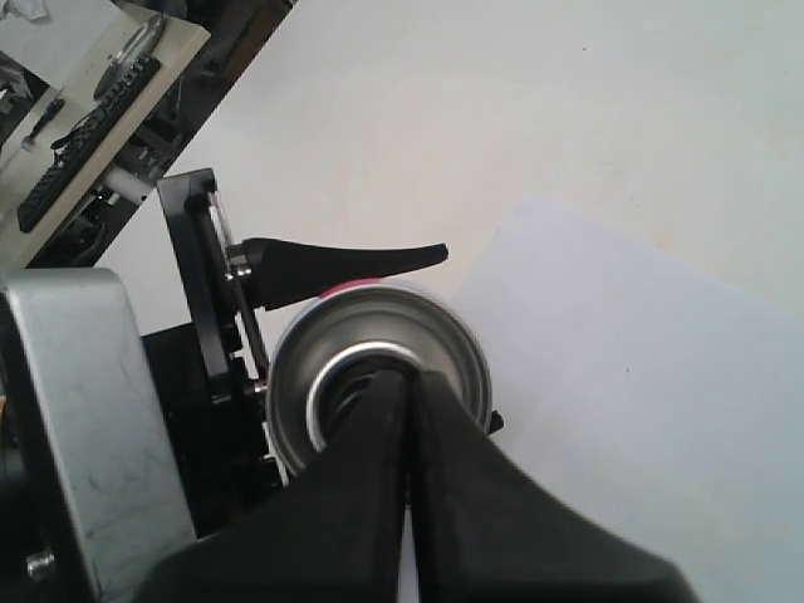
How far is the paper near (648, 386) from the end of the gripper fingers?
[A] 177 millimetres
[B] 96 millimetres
[A] 177 millimetres
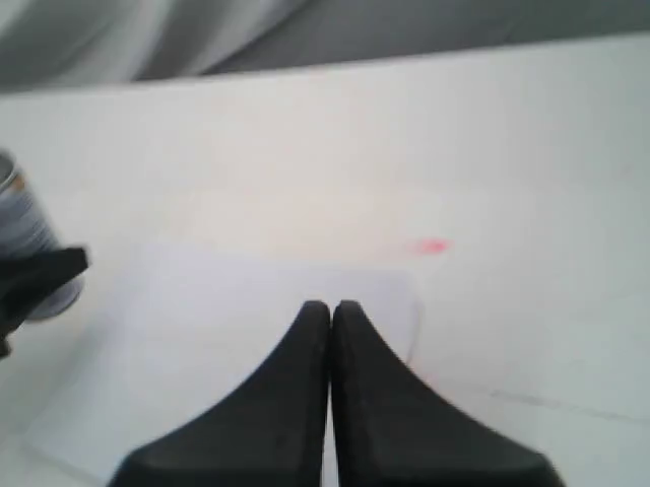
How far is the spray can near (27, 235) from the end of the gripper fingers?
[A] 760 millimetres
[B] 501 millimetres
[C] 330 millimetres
[C] 330 millimetres
